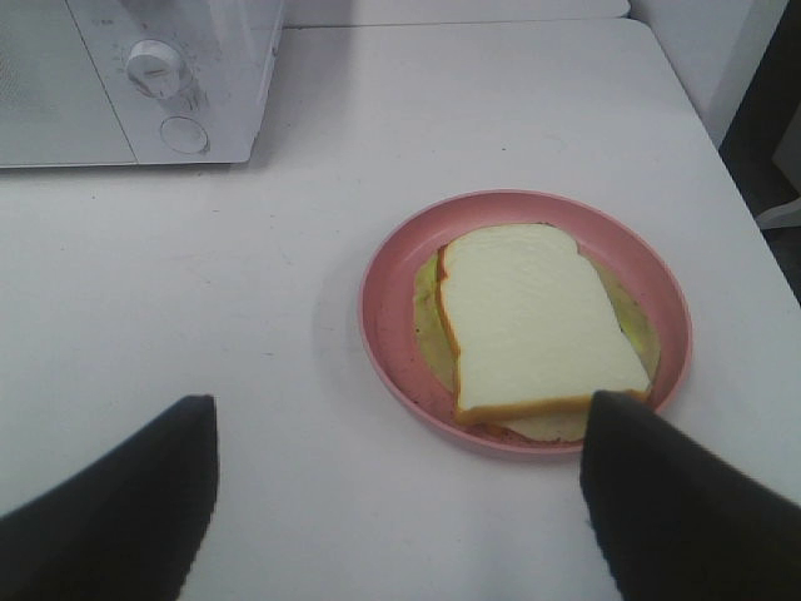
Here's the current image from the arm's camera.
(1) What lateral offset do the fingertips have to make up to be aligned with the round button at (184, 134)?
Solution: 0.163 metres left
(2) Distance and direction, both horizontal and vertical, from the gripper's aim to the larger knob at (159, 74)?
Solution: 0.160 metres left and 0.047 metres up
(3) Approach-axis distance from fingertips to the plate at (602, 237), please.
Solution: Approximately 0.328 metres
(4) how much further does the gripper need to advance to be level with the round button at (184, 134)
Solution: Approximately 0.408 metres
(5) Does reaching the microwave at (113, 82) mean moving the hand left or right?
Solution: Left
